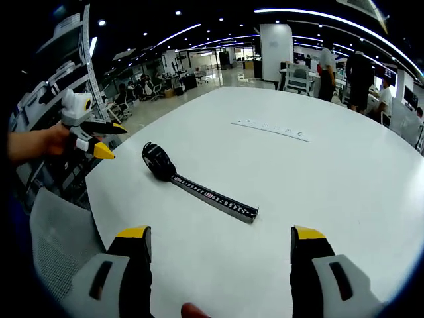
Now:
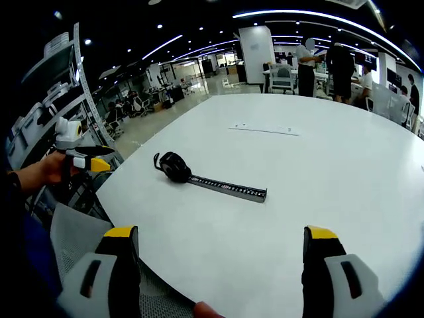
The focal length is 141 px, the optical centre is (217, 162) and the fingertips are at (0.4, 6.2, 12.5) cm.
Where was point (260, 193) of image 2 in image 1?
[249, 211]
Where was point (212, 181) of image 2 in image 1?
[195, 185]
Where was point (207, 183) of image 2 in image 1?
[190, 186]
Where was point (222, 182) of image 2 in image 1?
[206, 189]
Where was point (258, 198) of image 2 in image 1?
[245, 217]
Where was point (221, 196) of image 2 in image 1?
[203, 204]
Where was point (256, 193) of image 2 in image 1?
[244, 210]
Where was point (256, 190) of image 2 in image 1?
[244, 207]
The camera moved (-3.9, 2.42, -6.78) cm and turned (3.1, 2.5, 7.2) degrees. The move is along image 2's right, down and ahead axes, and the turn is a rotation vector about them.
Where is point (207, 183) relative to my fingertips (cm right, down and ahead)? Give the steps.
In image 1: (190, 186)
Lens distortion: small
Without the rotation = (190, 186) rotated by (-3.1, -2.5, -7.2) degrees = (187, 198)
Parallax in x = 187 - 207 = -20 px
Pixels from centre = 187 - 217 = -30 px
Depth = (focal length * move right - pixels from centre * move ahead) / parallax = (141 * (-3.9) - (-30) * (-6.78)) / (-20) = (-549.9 - 203.4) / (-20) = -753.3 / (-20) = 37.7 cm
Right of the camera = (x - centre x) * depth / focal length = (207 - 217) * 37.7 / 141 = -2.7 cm
Down from the camera = (y - centre y) * depth / focal length = (183 - 162) * 37.7 / 141 = 5.6 cm
From the fingertips = (right, down, depth) - fingertips = (-2.7, 5.6, 37.7) - (0.4, 6.2, 12.5) = (-3.1, -0.6, 25.2) cm
Between the fingers? no
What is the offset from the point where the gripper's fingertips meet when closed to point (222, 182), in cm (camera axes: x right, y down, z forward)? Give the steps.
In image 1: (206, 189)
Lens distortion: small
Without the rotation = (206, 189) rotated by (-3.1, -2.5, -7.2) degrees = (204, 199)
Parallax in x = 204 - 222 = -18 px
Pixels from centre = 204 - 217 = -13 px
Depth = (focal length * move right - pixels from centre * move ahead) / parallax = (141 * (-3.9) - (-13) * (-6.78)) / (-18) = (-549.9 - 88.14) / (-18) = -638.04 / (-18) = 35.4 cm
Right of the camera = (x - centre x) * depth / focal length = (222 - 217) * 35.4 / 141 = 1.3 cm
Down from the camera = (y - centre y) * depth / focal length = (182 - 162) * 35.4 / 141 = 5.0 cm
From the fingertips = (right, down, depth) - fingertips = (1.3, 5.0, 35.4) - (0.4, 6.2, 12.5) = (0.9, -1.2, 22.9) cm
Between the fingers? no
